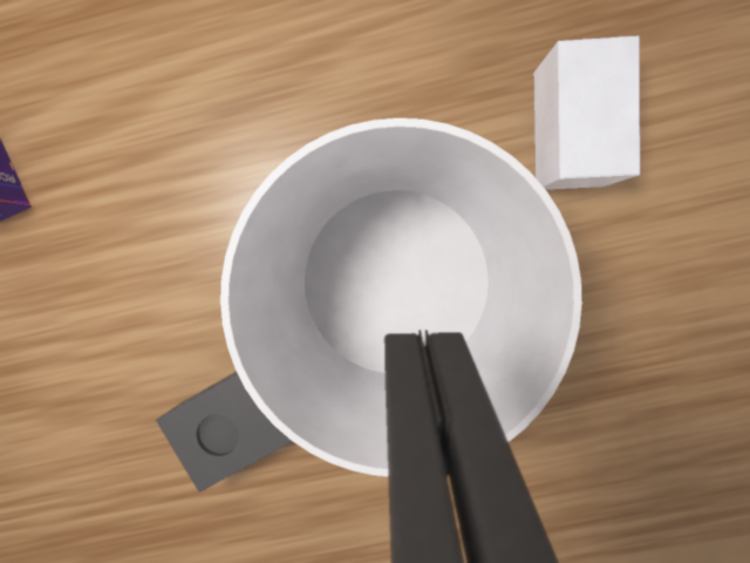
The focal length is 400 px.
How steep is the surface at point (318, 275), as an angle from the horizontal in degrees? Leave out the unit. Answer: 0
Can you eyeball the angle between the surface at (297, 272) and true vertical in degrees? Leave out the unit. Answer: 4
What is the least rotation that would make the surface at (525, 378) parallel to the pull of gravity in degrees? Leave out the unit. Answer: 1
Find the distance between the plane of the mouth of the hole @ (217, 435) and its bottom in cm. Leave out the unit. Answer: 0.4
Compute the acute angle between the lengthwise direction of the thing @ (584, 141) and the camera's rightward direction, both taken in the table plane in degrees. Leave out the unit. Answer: 88
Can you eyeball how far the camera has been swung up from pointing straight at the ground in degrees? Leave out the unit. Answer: 4
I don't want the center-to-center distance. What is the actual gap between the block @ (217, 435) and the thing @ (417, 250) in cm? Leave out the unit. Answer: 3.4
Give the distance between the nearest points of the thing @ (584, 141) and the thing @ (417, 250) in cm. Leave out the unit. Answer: 4.3
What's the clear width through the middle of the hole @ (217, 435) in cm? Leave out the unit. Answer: 2.7
